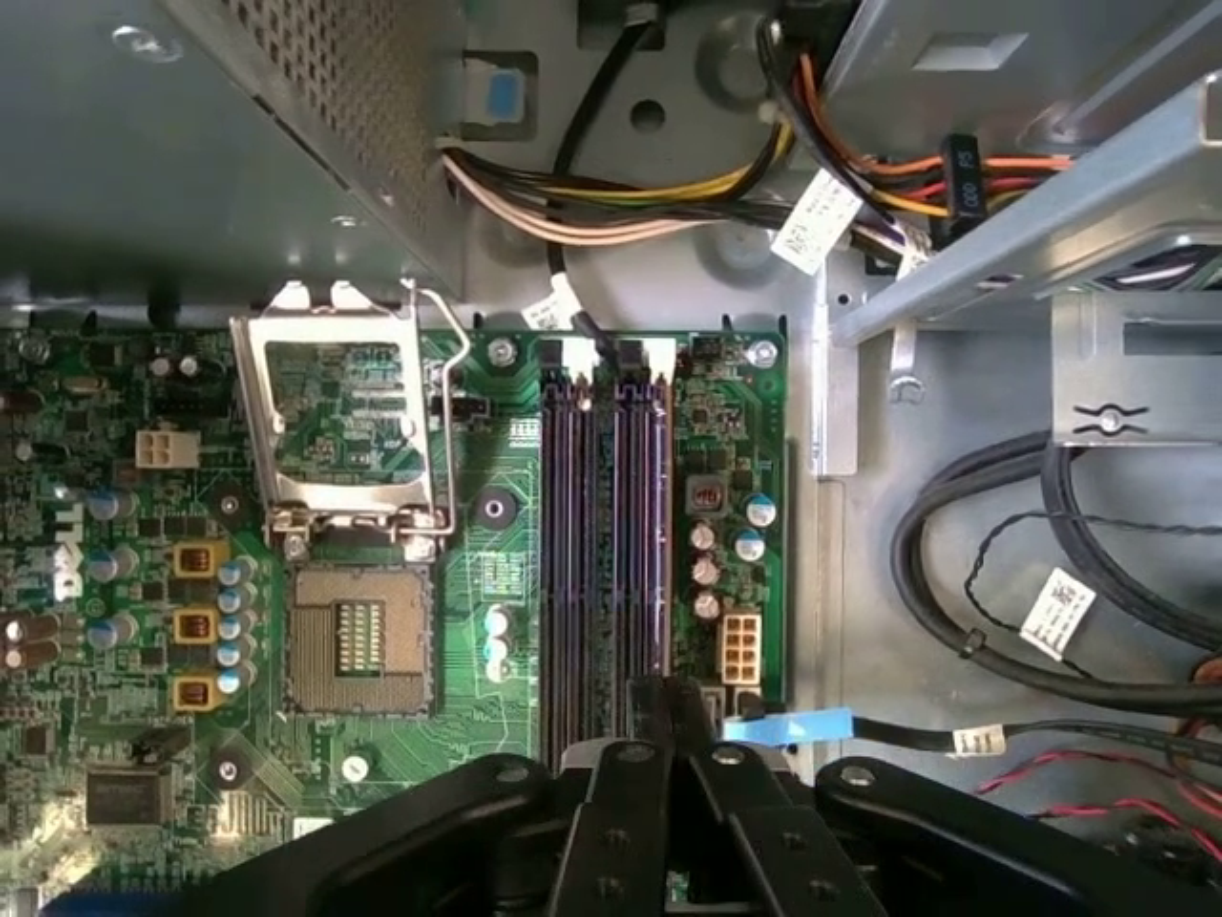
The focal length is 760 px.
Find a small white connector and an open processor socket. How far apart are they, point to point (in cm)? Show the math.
Small white connector: at (743, 648), depth ≈ 20.0 cm
Open processor socket: at (354, 640), depth ≈ 21.1 cm
Offset in the image plane ≈ 10.7 cm
Depth offset = 21.1 - 20.0 = 1.1 cm
Total distance = √(offset in the image plane² + depth offset²) = √(10.7² + 1.1²) = 10.8 cm
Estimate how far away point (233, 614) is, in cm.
20.7
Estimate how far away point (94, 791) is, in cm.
21.1
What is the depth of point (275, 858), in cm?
8.4
